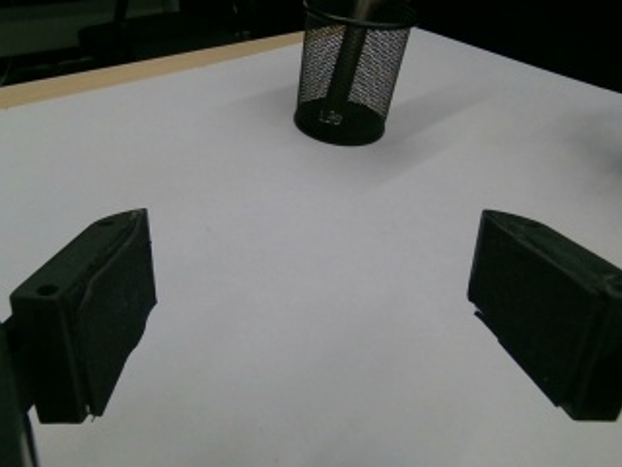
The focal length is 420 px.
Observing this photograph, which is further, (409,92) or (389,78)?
(409,92)

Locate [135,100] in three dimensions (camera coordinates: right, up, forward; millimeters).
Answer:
(-162, 123, 379)

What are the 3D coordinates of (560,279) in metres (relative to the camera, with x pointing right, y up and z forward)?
(0.046, -0.008, 0.080)

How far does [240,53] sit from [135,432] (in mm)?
511

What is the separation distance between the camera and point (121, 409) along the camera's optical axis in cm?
16.8

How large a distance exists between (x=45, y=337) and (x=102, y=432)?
0.119 meters

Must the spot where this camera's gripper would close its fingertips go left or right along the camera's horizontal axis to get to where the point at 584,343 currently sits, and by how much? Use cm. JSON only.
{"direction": "right", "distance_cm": 4.4}

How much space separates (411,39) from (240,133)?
1.285 ft

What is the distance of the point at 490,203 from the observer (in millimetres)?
323

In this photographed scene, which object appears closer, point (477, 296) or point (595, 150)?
point (477, 296)

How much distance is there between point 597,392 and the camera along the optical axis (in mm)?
77

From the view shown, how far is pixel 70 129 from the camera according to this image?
12.81 inches

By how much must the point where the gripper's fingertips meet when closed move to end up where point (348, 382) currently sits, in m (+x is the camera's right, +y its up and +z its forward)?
(0.014, -0.066, 0.082)

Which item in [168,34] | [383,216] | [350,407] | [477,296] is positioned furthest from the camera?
[168,34]

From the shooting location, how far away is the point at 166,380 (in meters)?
0.180

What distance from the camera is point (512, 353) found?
0.093 metres

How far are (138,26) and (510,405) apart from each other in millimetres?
1340

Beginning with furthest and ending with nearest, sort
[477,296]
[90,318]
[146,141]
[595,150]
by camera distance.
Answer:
[595,150], [146,141], [477,296], [90,318]

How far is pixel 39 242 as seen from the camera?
0.230m

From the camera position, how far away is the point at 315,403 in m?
0.183

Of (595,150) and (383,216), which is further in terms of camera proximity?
(595,150)

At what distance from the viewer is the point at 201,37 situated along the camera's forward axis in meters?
1.165

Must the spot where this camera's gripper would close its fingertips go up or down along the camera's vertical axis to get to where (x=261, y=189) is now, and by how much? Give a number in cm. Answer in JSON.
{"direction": "up", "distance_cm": 3.3}

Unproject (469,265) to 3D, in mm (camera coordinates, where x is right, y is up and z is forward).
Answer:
(97, -20, 267)

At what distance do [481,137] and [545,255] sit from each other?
1.165 ft

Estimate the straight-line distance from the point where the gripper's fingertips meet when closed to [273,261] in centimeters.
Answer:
13.7
